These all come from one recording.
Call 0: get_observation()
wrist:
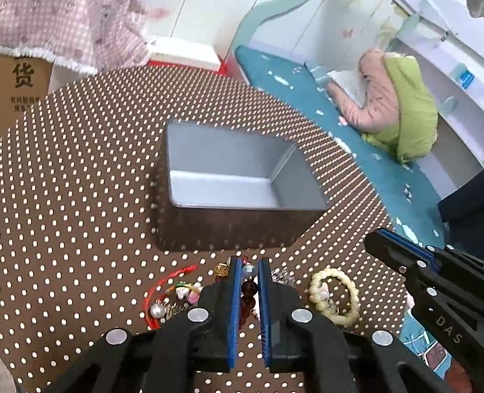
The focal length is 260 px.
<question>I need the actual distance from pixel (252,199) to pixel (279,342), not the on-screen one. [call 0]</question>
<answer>about 23.3 centimetres</answer>
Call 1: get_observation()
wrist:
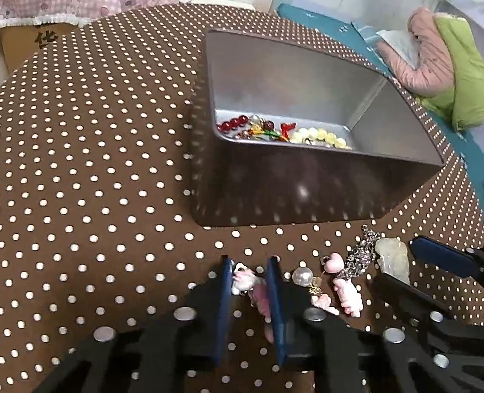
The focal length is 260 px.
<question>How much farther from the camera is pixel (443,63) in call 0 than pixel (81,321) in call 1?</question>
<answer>110.5 centimetres</answer>
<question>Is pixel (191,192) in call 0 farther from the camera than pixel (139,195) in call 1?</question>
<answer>yes</answer>
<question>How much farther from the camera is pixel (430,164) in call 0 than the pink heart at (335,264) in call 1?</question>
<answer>127.5 centimetres</answer>
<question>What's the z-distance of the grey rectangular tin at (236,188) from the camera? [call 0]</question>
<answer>about 29.6 centimetres</answer>
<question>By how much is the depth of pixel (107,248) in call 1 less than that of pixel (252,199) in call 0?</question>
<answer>17.3 centimetres</answer>
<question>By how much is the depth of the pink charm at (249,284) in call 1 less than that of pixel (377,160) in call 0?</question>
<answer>108.9 centimetres</answer>
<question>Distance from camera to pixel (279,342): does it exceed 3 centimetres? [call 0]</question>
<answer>yes</answer>
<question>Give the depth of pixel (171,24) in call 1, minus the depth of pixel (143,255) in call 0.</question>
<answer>5.2 centimetres</answer>
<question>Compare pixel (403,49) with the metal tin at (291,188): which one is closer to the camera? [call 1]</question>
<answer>the metal tin at (291,188)</answer>
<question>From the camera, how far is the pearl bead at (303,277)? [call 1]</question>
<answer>about 13.3 centimetres</answer>
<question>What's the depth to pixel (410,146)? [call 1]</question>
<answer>about 15.3 centimetres</answer>
